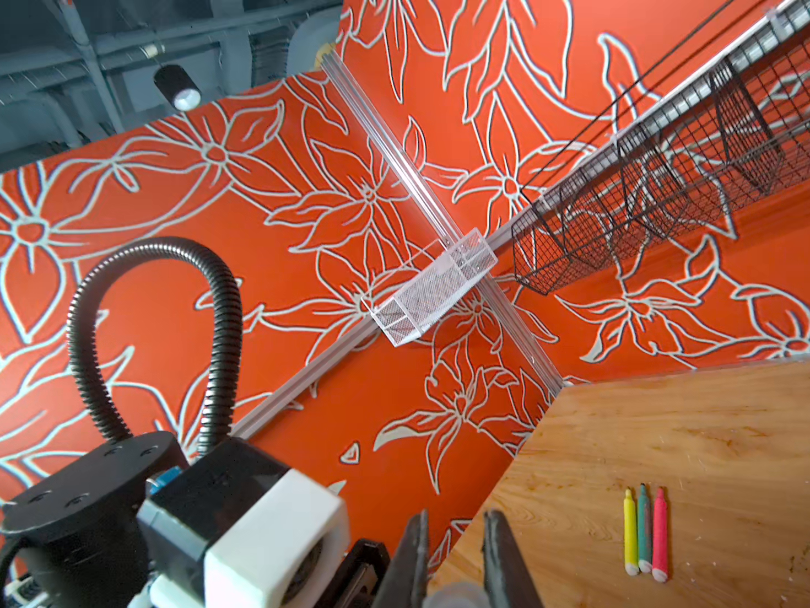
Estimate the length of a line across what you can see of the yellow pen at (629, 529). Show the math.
Real size ≈ 11.0 cm
Edge pixels: (628, 488), (632, 575)
Apparent size = sqrt((632 - 628)^2 + (575 - 488)^2) = 87 px
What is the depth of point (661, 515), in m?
0.470
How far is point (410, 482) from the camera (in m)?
0.760
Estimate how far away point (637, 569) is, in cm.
44.0
